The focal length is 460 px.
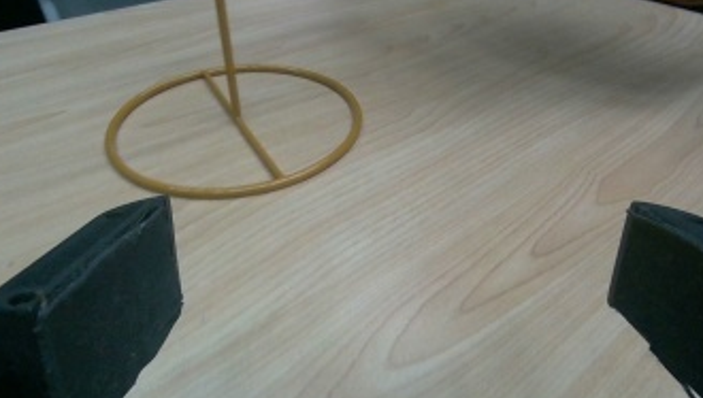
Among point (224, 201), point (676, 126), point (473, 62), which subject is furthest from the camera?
point (473, 62)

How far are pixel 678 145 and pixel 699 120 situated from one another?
0.147 feet

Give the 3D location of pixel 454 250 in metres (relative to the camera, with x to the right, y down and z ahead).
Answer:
(0.047, 0.023, 0.212)

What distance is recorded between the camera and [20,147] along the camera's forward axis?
278 mm

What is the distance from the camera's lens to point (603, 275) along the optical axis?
200mm

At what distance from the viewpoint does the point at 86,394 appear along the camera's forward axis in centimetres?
6.5

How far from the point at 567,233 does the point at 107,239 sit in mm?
206

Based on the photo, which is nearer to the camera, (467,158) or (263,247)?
(263,247)

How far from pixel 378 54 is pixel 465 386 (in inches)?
11.57

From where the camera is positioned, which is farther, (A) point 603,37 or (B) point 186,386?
(A) point 603,37

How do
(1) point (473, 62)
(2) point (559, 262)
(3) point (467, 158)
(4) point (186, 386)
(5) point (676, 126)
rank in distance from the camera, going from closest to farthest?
1. (4) point (186, 386)
2. (2) point (559, 262)
3. (3) point (467, 158)
4. (5) point (676, 126)
5. (1) point (473, 62)

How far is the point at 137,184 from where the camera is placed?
249 mm

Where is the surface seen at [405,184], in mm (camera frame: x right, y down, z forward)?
(29, -8, 250)

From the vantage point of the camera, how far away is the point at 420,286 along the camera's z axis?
19.5cm

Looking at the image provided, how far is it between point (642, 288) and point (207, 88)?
0.315 meters

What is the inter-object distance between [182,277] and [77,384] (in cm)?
14.0

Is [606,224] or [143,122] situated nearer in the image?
[606,224]

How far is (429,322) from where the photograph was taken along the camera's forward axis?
7.12 inches

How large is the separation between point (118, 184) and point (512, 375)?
8.47 inches

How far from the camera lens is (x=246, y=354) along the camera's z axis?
0.169 m

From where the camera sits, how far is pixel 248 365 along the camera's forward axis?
0.166 meters

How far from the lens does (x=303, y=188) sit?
24.8cm

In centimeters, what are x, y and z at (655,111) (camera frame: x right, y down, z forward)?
(20.7, -6.0, 31.4)
